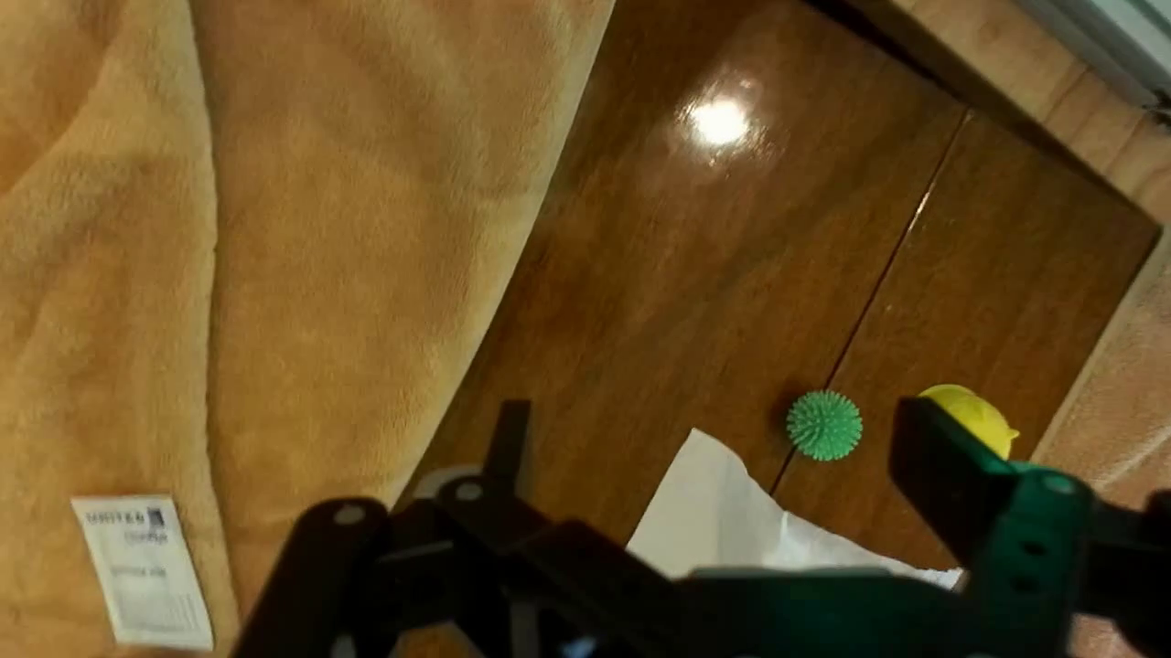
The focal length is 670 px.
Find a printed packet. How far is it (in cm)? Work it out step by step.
Pixel: (141, 571)
Edges: (100, 587), (190, 559)
Apparent size = √((190 - 100)² + (587 - 559)²) = 94 px
Physical size ≈ 4.7 cm
Depth = focal length · physical size / apparent size = 670 · 4.7 / 94 = 33.5 cm
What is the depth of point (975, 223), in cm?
38.8
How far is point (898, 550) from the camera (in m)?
0.403
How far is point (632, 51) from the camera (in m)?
0.351
